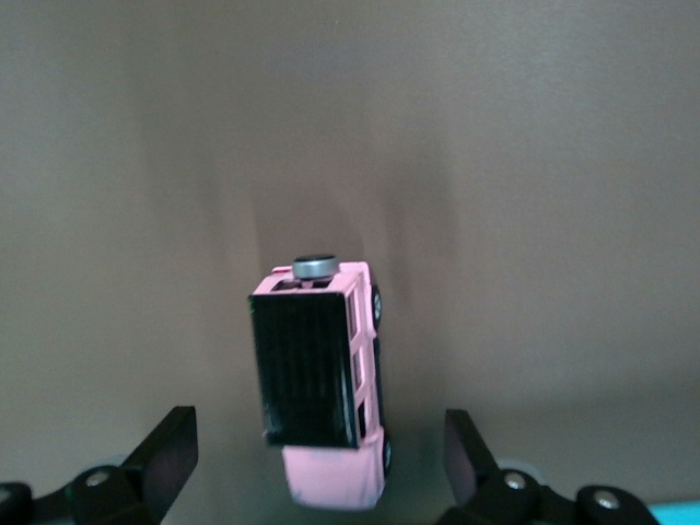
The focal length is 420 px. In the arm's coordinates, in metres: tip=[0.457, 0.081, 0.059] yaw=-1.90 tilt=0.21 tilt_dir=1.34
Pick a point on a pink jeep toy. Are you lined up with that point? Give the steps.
Pink jeep toy: at (317, 306)
Spot straight below the gripper: (327, 412)
Offset right in the image ~ -0.003 m
Offset up in the image ~ 0.043 m
Image right, in the arm's axes = (cos(yaw), sin(yaw)) = (cos(-1.90), sin(-1.90)) = (-0.323, -0.946)
Image up, in the arm's axes = (-sin(yaw), cos(yaw)) = (0.946, -0.323)
Move = offset right * image right + offset up * image up = -0.003 * (-0.323, -0.946) + 0.043 * (0.946, -0.323) = (0.042, -0.011) m
Target = tip + move = (0.457, 0.081) + (0.042, -0.011) = (0.499, 0.070) m
Length of the move = sqrt(0.042**2 + (-0.011)**2) = 0.043 m
Lined up (within 0.02 m)? 0.043 >= 0.02, so no
